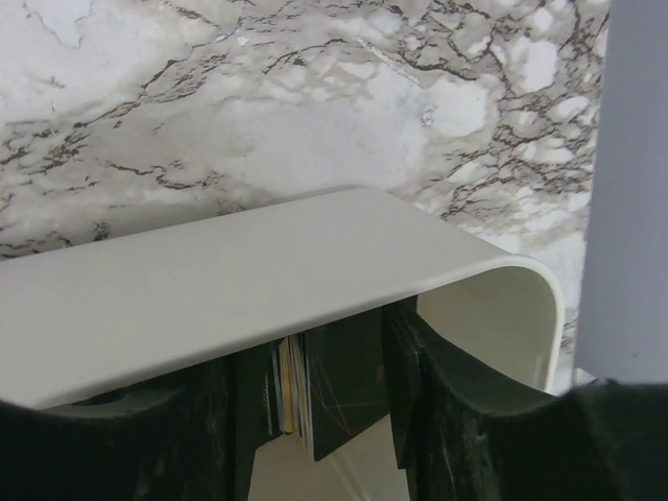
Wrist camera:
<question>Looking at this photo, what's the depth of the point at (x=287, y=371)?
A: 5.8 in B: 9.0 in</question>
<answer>A: 5.8 in</answer>
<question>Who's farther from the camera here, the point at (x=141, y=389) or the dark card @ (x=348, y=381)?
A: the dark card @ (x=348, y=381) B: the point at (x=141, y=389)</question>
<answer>A: the dark card @ (x=348, y=381)</answer>
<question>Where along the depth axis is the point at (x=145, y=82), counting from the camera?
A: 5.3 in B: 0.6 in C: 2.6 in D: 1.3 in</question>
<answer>A: 5.3 in</answer>
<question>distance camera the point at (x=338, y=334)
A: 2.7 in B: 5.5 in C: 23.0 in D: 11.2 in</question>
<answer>B: 5.5 in</answer>
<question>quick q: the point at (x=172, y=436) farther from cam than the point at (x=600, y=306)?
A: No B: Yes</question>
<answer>A: No</answer>
